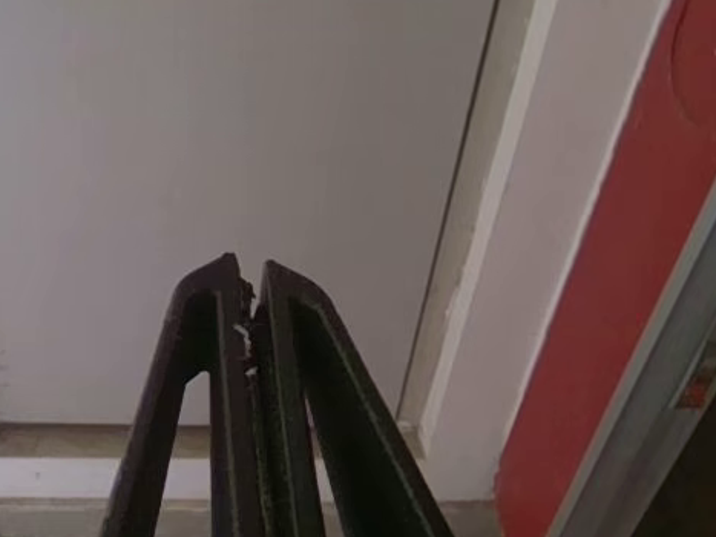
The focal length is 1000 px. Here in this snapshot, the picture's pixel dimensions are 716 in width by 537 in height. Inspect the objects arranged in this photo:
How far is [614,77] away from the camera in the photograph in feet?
2.871

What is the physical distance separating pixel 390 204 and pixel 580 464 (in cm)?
29.9

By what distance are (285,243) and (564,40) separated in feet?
1.034

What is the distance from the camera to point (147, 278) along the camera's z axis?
1.004 meters

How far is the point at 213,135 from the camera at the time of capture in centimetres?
90.1

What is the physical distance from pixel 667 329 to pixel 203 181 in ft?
1.366

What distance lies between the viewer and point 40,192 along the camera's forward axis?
3.005 feet

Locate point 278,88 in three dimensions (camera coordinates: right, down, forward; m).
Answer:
(-0.070, -0.156, 0.877)

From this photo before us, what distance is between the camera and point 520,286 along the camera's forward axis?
1023 millimetres

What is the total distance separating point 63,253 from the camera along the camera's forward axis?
0.968 meters

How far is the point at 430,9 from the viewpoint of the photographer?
851mm

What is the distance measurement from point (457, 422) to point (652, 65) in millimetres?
468

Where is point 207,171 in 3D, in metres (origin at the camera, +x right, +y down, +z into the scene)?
(-0.139, -0.091, 0.926)

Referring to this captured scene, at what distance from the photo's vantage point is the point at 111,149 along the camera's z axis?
2.939ft

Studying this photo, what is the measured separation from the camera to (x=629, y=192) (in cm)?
88.9

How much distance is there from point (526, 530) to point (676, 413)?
28.3cm

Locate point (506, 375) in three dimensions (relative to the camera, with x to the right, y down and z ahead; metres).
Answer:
(0.156, 0.116, 1.108)

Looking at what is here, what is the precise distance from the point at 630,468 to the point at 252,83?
48.1 centimetres
